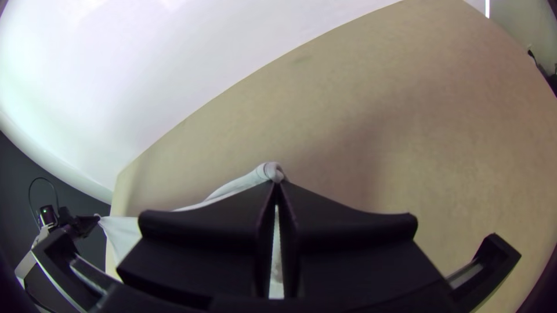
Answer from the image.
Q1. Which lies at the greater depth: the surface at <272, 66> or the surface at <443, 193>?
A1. surface at <272, 66>

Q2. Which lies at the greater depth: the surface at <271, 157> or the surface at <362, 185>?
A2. surface at <271, 157>

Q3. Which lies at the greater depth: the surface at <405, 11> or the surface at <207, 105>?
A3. surface at <207, 105>

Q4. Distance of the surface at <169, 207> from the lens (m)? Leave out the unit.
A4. 0.301

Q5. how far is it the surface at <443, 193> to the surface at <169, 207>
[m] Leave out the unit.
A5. 0.385

